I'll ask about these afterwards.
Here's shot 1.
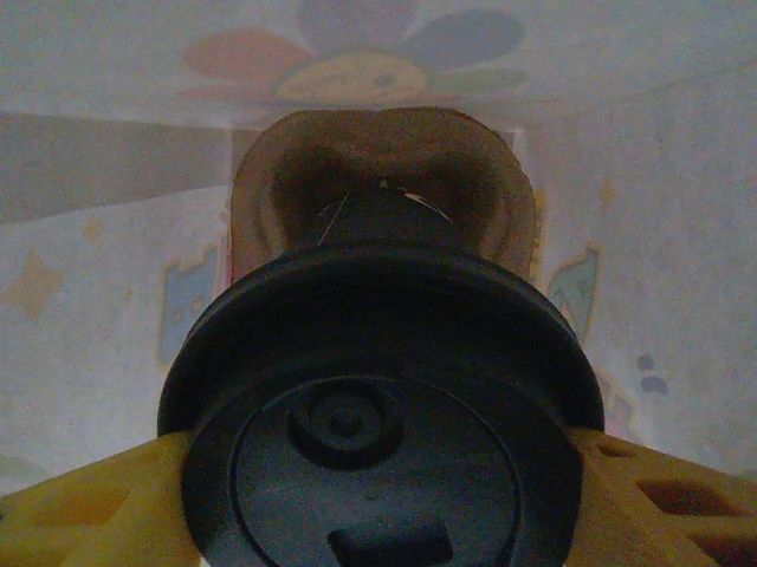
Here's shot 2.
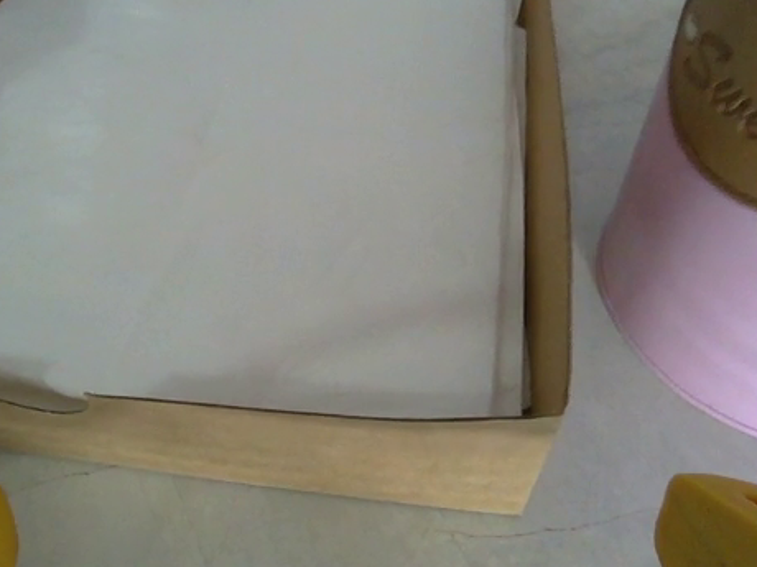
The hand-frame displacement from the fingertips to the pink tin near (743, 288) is nine centimetres to the right, one centimetre up and five centimetres forward.
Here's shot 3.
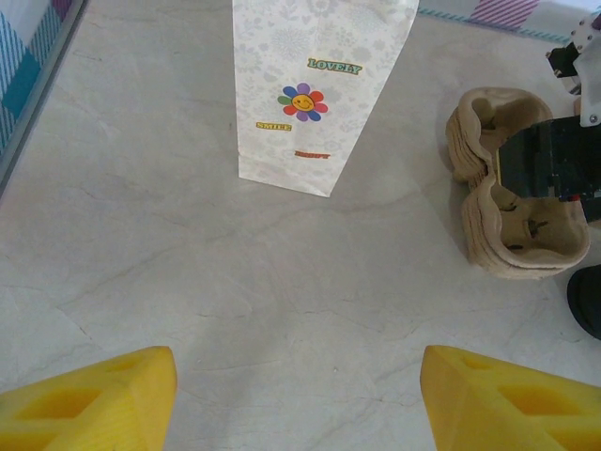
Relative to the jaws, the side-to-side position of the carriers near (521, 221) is twenty-six centimetres to the right.
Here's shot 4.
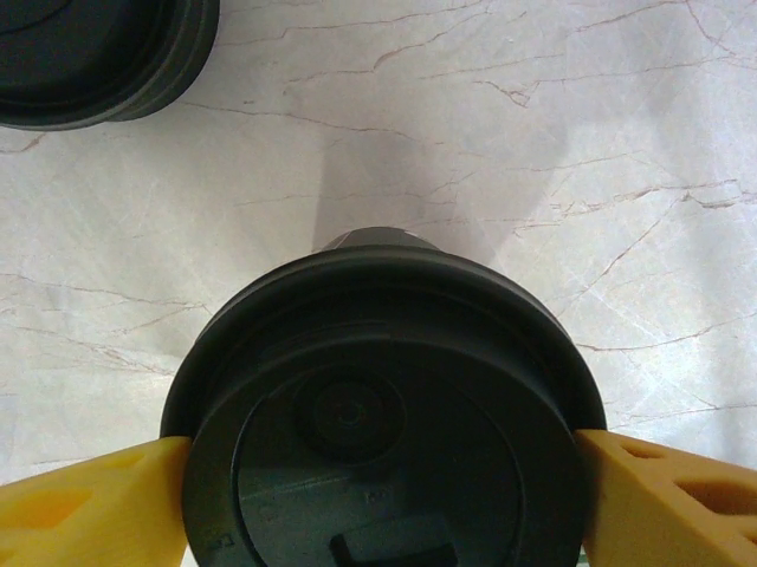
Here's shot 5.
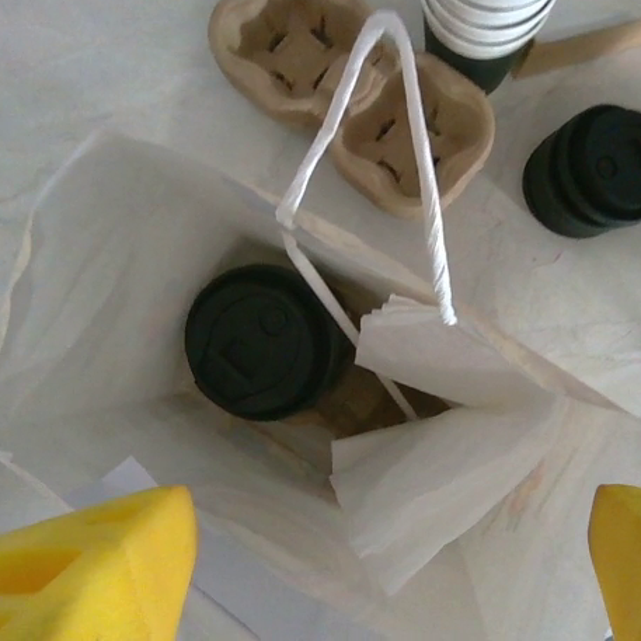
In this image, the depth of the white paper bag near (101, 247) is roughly twenty-two centimetres.
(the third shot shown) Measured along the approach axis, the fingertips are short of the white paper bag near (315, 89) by twenty-three centimetres.
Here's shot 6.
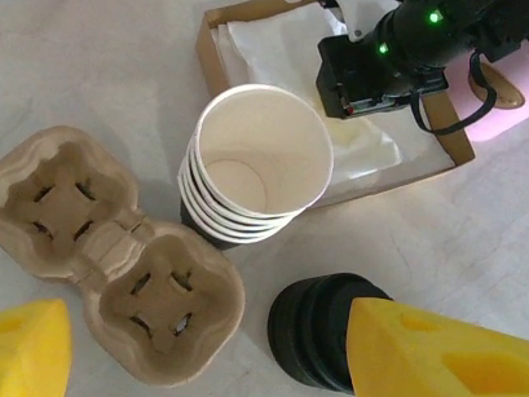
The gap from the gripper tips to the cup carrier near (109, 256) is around thirty centimetres.
